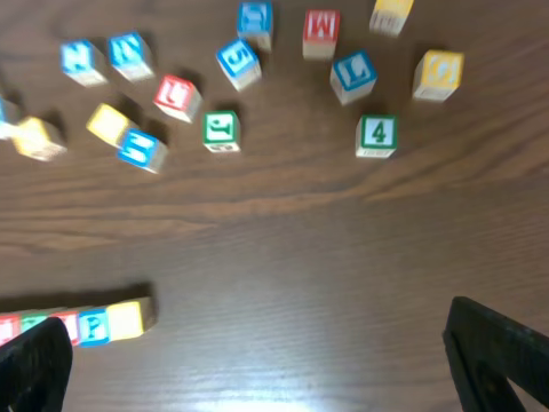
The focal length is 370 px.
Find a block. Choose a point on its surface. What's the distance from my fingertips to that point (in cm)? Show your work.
Where the fingertips would meet: at (245, 340), depth ≈ 9.5 cm
Block: at (353, 79), depth ≈ 32.6 cm
Ahead = object depth - fingertip depth = 32.6 - 9.5 = 23.1 cm
Right of the fingertips ≈ 9.5 cm
Down from the fingertips ≈ -14.5 cm
Distance = √(ahead² + right² + down²) = √(23.1² + 9.5² + (-14.5)²) = 28.9 cm
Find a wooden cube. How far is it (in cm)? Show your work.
Pixel: (323, 18)
Edge pixels: (303, 34), (337, 34)
Span in the image = 337 - 303 = 34 px
Physical span ≈ 3.1 cm
Depth = focal length × physical span / span in the image = 370 × 3.1 / 34 = 33.7 cm
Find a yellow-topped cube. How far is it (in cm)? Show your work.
Pixel: (109, 124)
Edge pixels: (101, 137), (117, 111)
Span in the image = √((117 - 101)² + (137 - 111)²) = 31 px
Physical span ≈ 3.0 cm
Depth = focal length × physical span / span in the image = 370 × 3.0 / 31 = 35.8 cm
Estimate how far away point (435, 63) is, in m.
0.32
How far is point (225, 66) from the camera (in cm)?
34.4
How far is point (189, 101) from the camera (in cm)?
34.9
